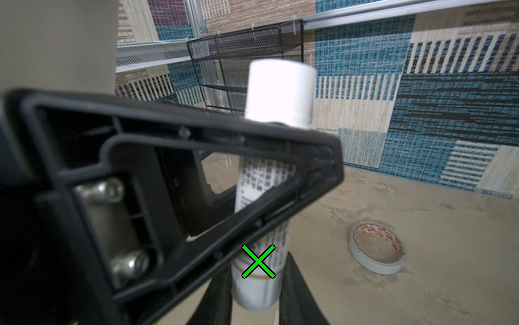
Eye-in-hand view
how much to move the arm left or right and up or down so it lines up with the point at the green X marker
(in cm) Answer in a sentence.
To line the gripper up with the point at the green X marker, it should move 0.2 cm right and 2.2 cm up.
